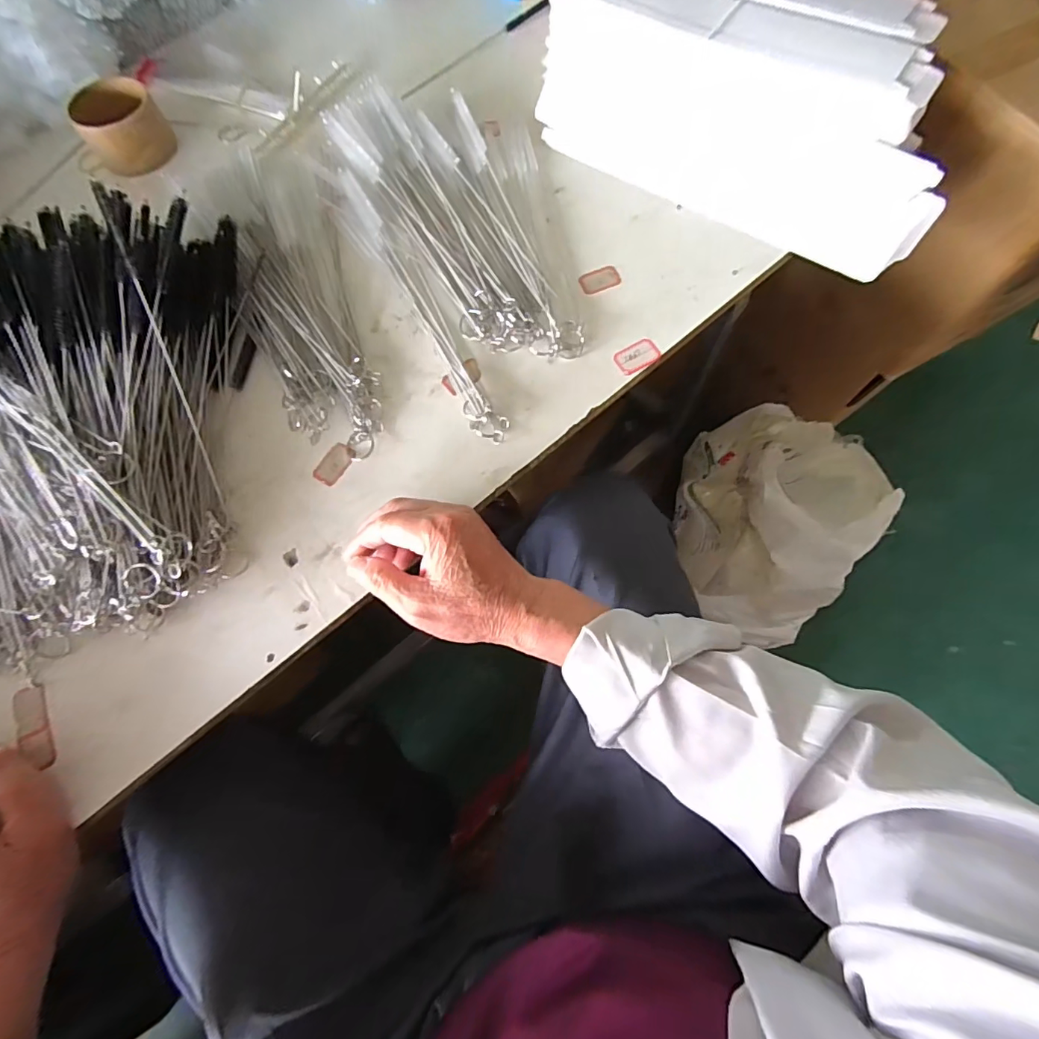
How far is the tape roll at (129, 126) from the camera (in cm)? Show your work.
Edge pixels: (94, 81), (153, 172)
True size ~ 10.9 cm
Apparent size = sqrt((153 - 94)**2 + (172 - 81)**2) = 108 px
Focal length ~ 500 px
Distance from the camera = focal length * true size / apparent size = 500 * 10.9 / 108 = 50.5 cm
